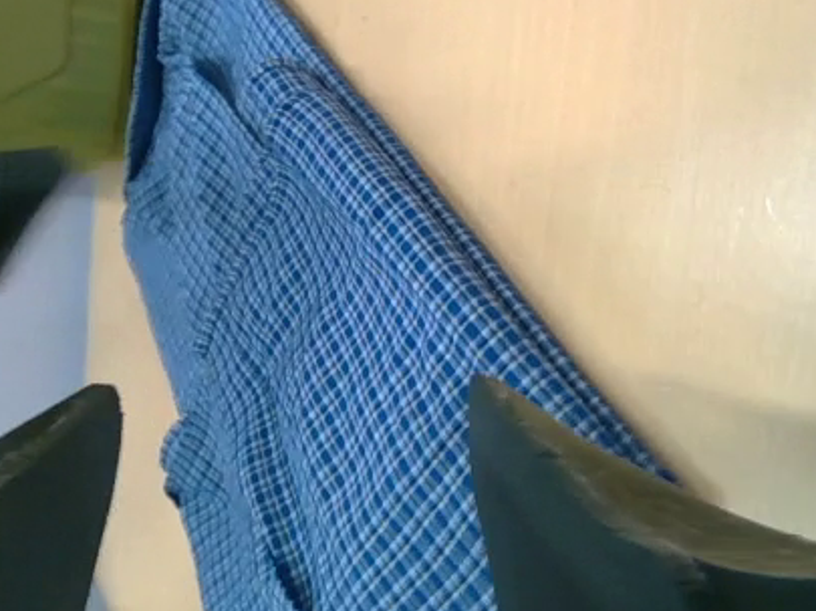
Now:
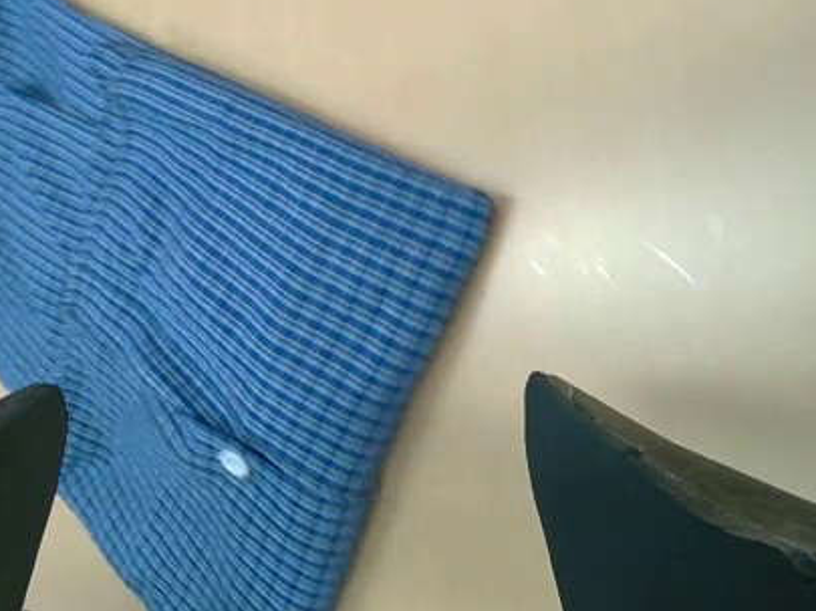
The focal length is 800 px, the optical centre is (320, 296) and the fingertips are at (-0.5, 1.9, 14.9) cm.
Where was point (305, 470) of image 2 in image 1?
out of view
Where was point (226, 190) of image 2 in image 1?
[357, 308]
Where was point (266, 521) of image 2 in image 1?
out of view
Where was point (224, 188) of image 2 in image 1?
[356, 304]
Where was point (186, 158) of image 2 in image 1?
[330, 240]
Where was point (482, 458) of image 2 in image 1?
out of view
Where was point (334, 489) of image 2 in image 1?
out of view
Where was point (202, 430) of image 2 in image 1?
[280, 586]
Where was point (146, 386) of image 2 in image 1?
[245, 491]
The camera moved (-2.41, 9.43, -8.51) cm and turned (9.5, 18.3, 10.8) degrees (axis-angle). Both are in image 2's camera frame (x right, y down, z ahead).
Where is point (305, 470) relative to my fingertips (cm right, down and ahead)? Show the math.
Same point in image 1: out of view, so can't triangulate
Estimated depth ~ 29.2 cm
Right of the camera = (x - centre x) * depth / focal length = (305 - 320) * 29.2 / 800 = -0.5 cm
Down from the camera = (y - centre y) * depth / focal length = (470 - 296) * 29.2 / 800 = 6.4 cm
From the fingertips = (right, down, depth) - fingertips = (-0.5, 6.4, 29.2) - (-0.5, 1.9, 14.9) = (0.0, 4.5, 14.3) cm
Would closing now pinch that exact spot? no
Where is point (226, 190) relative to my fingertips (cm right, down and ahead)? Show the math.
Same point in image 1: (357, 308)
Lens distortion: small
Without the rotation = (357, 308) rotated by (-9.5, -18.3, -10.8) degrees = (110, 463)
Parallax in y = 463 - 190 = 273 px
Pixels from centre = 463 - 296 = 167 px
Depth = (focal length * move down - pixels from centre * move ahead) / parallax = (800 * 9.43 - 167 * (-8.51)) / 273 = (7544 - (-1421.17)) / 273 = 8965.17 / 273 = 32.8 cm
Right of the camera = (x - centre x) * depth / focal length = (226 - 320) * 32.8 / 800 = -3.9 cm
Down from the camera = (y - centre y) * depth / focal length = (190 - 296) * 32.8 / 800 = -4.3 cm
From the fingertips = (right, down, depth) - fingertips = (-3.9, -4.3, 32.8) - (-0.5, 1.9, 14.9) = (-3.4, -6.2, 17.9) cm
Would closing now pinch that exact spot? no
